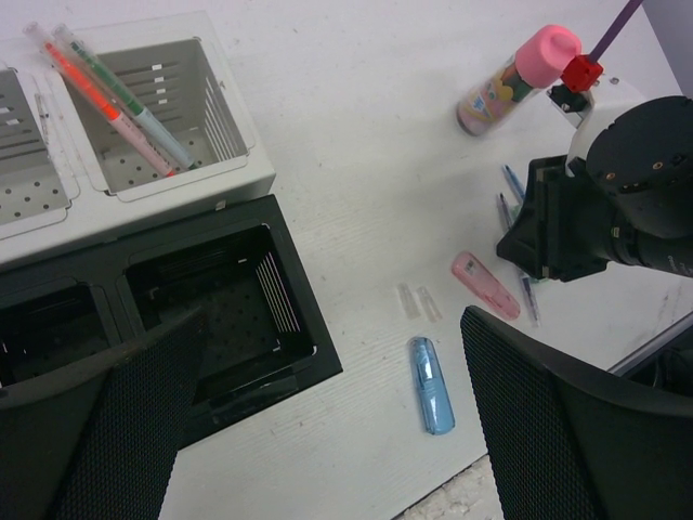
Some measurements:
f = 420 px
In a re-render with exponential distance fog, which would show weaker contrast, the thin blue pen at pixel (511,181) or the green pen at pixel (73,46)?
the thin blue pen
If the arm must stay on the far side of the thin blue pen at pixel (511,181) from the green pen at pixel (73,46), which side of the thin blue pen at pixel (511,181) should it be on, right or left?
right
Which one, the thin blue pen at pixel (511,181) or the green pen at pixel (73,46), is not the rightmost of the two?
the green pen
Which side of the image centre has room free of the bottle at pixel (537,64), left or right?
left
Sorting the thin blue pen at pixel (511,181) and the bottle at pixel (537,64) by pixel row counted from the top, largest first, which ends up first in the list: the bottle at pixel (537,64) or the thin blue pen at pixel (511,181)?
the thin blue pen
